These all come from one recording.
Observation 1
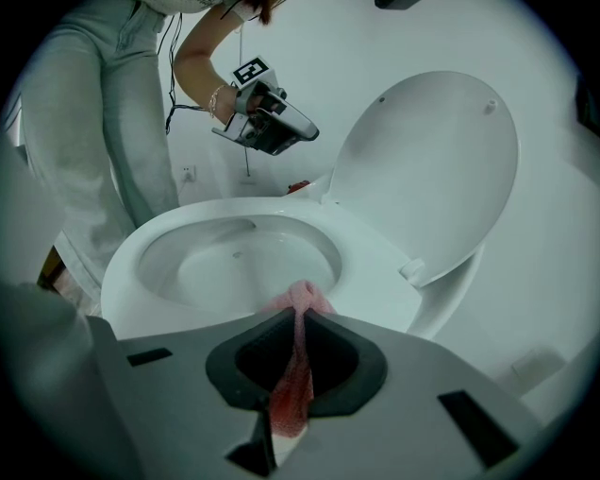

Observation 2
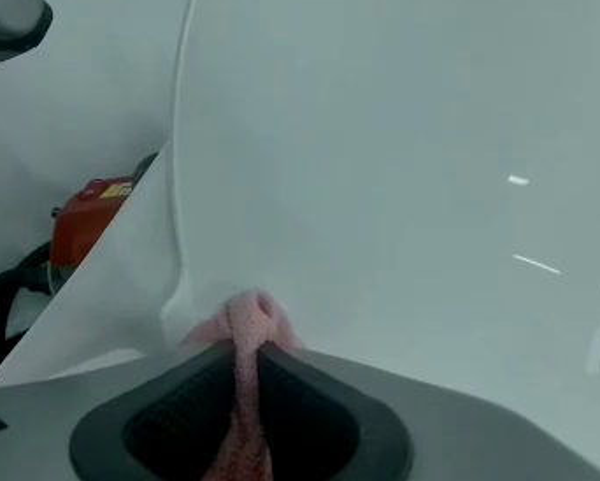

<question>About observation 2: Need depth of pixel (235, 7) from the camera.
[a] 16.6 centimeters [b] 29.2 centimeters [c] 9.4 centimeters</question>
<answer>[c]</answer>
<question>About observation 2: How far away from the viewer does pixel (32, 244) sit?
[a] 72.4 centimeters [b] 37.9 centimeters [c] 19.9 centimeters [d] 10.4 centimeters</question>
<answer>[b]</answer>
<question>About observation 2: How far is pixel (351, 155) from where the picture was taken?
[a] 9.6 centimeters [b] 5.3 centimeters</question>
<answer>[a]</answer>
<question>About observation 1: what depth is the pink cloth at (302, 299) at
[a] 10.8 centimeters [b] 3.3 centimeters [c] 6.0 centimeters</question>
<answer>[a]</answer>
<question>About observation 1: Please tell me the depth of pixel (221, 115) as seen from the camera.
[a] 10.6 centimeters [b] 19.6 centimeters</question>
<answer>[b]</answer>
